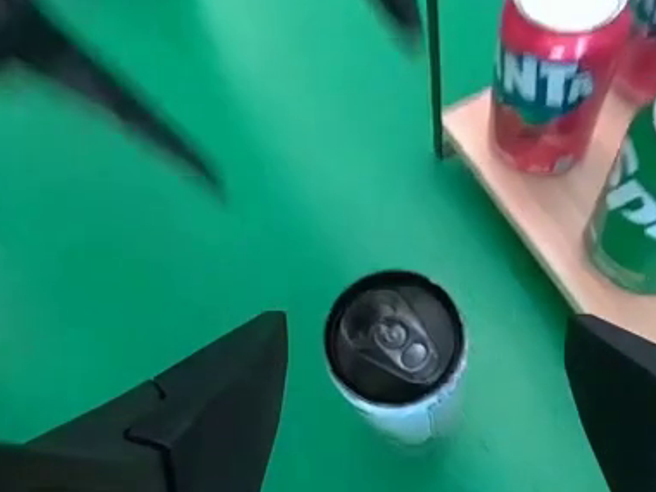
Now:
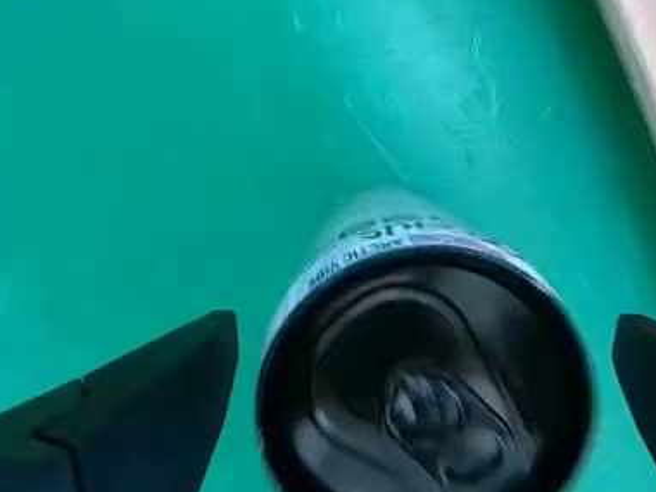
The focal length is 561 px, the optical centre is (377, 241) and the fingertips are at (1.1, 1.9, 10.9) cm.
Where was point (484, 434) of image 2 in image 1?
[419, 347]
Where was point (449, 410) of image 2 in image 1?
[407, 339]
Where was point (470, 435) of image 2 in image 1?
[412, 347]
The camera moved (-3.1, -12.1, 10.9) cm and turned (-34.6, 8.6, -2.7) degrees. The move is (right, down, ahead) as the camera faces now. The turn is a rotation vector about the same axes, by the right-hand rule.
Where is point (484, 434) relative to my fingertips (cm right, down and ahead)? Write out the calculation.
Match in image 1: (419, 347)
Lens distortion: small
With the camera's turn undone = (419, 347) rotated by (34.6, -8.6, 2.7) degrees = (335, -8)
Disparity in y = -8 - 434 = -442 px
Pixels from centre = -8 - 241 = -249 px
Depth = (focal length * move down - pixels from centre * move ahead) / disparity = (561 * (-12.1) - (-249) * 10.9) / (-442) = (-6788.1 - (-2714.1)) / (-442) = -4074 / (-442) = 9.2 cm
Right of the camera = (x - centre x) * depth / focal length = (484 - 377) * 9.2 / 561 = 1.8 cm
Down from the camera = (y - centre y) * depth / focal length = (434 - 241) * 9.2 / 561 = 3.2 cm
Offset = (right, down, depth) - fingertips = (1.8, 3.2, 9.2) - (1.1, 1.9, 10.9) = (0.7, 1.3, -1.7) cm
Between the fingers? yes
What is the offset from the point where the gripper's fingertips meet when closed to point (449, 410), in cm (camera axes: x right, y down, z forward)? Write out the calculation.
Match in image 1: (407, 339)
Lens distortion: small
With the camera's turn undone = (407, 339) rotated by (34.6, -8.6, 2.7) degrees = (322, -19)
Disparity in y = -19 - 410 = -429 px
Pixels from centre = -19 - 241 = -260 px
Depth = (focal length * move down - pixels from centre * move ahead) / disparity = (561 * (-12.1) - (-260) * 10.9) / (-429) = (-6788.1 - (-2834)) / (-429) = -3954.1 / (-429) = 9.2 cm
Right of the camera = (x - centre x) * depth / focal length = (449 - 377) * 9.2 / 561 = 1.2 cm
Down from the camera = (y - centre y) * depth / focal length = (410 - 241) * 9.2 / 561 = 2.8 cm
Offset = (right, down, depth) - fingertips = (1.2, 2.8, 9.2) - (1.1, 1.9, 10.9) = (0.1, 0.9, -1.7) cm
Between the fingers? yes
